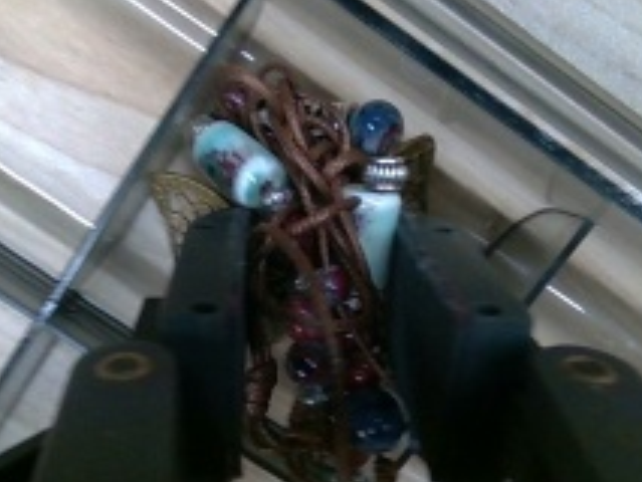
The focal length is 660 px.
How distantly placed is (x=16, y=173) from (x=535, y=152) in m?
0.095

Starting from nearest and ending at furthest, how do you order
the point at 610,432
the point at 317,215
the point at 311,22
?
the point at 610,432 < the point at 317,215 < the point at 311,22

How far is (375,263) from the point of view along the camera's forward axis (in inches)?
3.72

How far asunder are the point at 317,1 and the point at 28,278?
7.4cm

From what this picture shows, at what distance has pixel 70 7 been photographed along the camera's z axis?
0.113 metres

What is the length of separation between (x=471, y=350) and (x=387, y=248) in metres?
0.025

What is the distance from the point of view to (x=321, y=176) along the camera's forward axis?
9.1cm

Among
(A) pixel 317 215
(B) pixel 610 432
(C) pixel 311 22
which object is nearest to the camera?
(B) pixel 610 432

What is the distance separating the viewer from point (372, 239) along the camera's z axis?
9.4cm

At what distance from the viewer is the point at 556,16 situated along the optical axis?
11.9cm

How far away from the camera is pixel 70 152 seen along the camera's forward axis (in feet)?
0.385

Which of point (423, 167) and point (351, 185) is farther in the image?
point (423, 167)

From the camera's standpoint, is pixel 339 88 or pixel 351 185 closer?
pixel 351 185

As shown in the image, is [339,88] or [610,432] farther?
[339,88]

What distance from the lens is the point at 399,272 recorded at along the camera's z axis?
0.298 feet

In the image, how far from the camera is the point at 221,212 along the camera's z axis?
0.096m

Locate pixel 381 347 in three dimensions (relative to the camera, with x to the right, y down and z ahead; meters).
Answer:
(0.008, 0.015, 0.094)

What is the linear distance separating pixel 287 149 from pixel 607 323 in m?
0.075

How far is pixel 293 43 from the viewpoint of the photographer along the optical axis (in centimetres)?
11.5

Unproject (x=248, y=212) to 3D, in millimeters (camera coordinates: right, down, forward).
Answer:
(-11, -4, 95)

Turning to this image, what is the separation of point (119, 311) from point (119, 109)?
3.8cm

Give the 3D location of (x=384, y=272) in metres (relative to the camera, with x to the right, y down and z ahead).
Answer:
(0.009, 0.005, 0.095)
